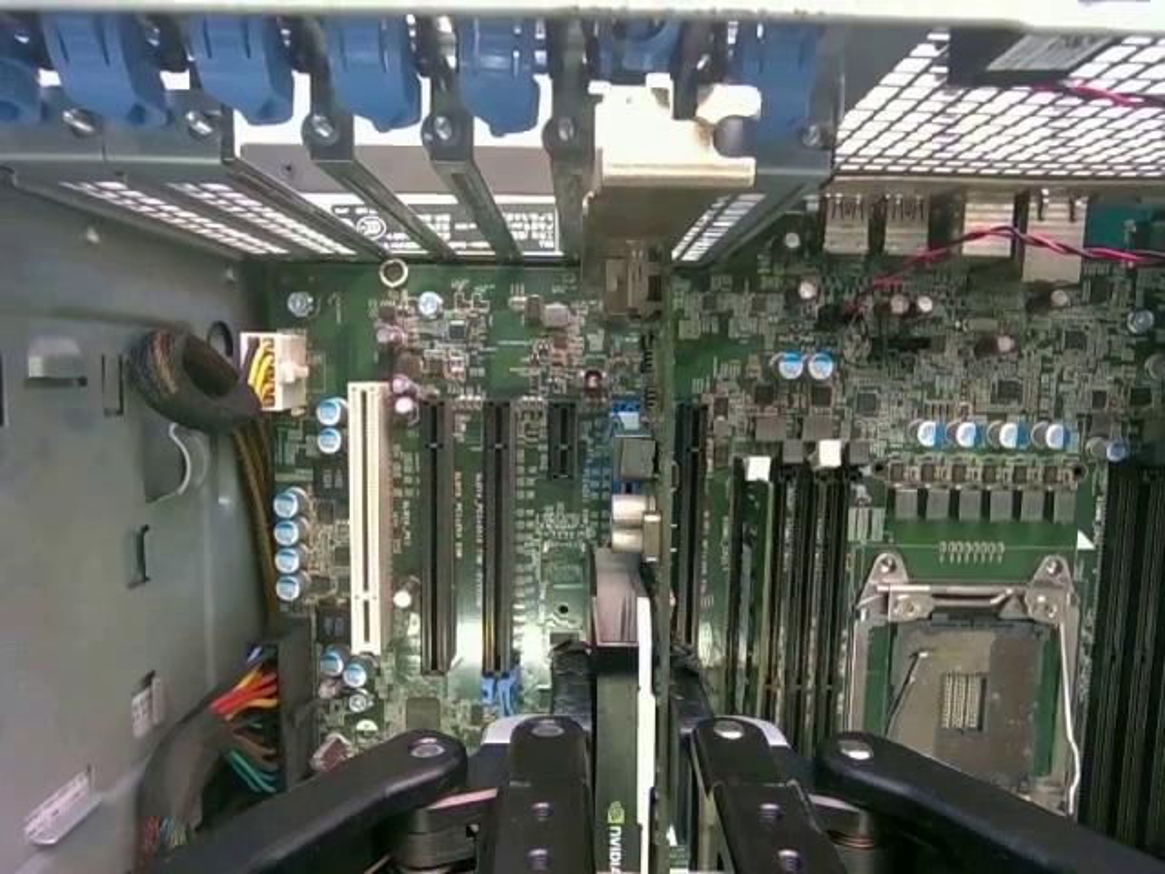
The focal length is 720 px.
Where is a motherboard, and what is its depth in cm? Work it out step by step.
Location: (887, 459)
Edge pixels: (278, 462), (1103, 534)
Size in pixels = √((1103 − 278)² + (534 − 462)²) = 828 px
Actual size ≈ 27.3 cm
Distance from the camera = focal length × actual size ÷ size in pixels = 720 × 27.3 ÷ 828 = 23.7 cm
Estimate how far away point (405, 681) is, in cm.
24.0
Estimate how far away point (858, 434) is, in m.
0.232
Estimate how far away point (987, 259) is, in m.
0.205
